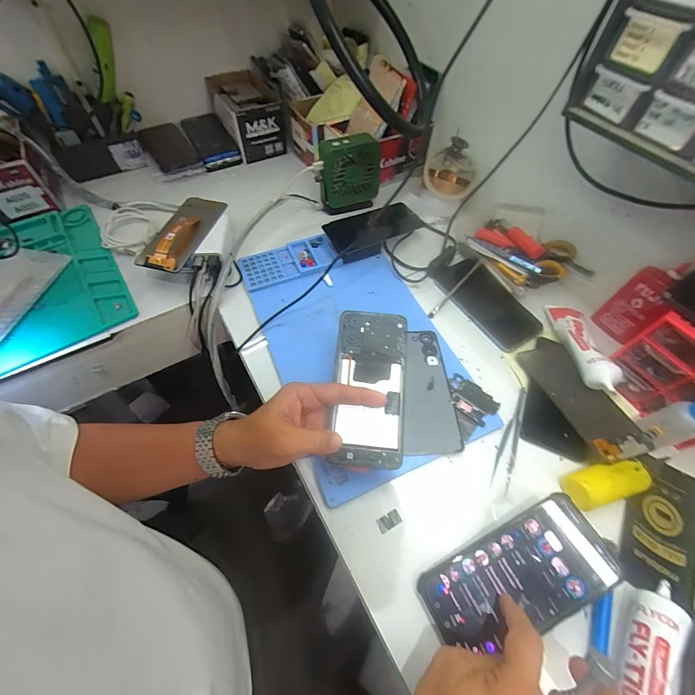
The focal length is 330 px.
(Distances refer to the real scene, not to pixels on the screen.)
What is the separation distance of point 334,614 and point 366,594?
753 mm

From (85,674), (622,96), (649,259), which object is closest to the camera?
(85,674)

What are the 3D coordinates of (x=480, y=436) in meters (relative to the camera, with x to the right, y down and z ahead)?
(0.152, 0.101, 0.373)

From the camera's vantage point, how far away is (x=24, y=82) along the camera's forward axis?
56.0cm

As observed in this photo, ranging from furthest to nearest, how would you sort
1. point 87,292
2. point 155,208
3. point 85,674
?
1. point 155,208
2. point 87,292
3. point 85,674

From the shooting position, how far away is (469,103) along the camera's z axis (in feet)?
1.49

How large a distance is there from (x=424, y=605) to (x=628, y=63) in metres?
0.50

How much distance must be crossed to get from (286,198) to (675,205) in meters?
0.50

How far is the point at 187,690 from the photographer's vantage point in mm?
251

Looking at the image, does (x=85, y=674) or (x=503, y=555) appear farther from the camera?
(x=503, y=555)

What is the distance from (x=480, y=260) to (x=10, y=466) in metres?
0.55

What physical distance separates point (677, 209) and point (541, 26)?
257 millimetres

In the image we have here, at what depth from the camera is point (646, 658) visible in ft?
0.84

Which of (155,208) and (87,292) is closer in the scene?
(87,292)

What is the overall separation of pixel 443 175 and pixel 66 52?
0.67 metres

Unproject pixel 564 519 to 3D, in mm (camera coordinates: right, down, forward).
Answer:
(200, 159, 301)

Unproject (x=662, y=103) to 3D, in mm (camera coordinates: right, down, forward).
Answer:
(255, -197, 264)

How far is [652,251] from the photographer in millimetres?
410

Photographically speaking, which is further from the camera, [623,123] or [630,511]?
[630,511]

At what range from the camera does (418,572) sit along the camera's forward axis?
1.006 ft

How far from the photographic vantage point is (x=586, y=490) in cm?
32.2

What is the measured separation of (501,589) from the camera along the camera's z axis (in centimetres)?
28.6

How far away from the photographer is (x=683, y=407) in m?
0.33
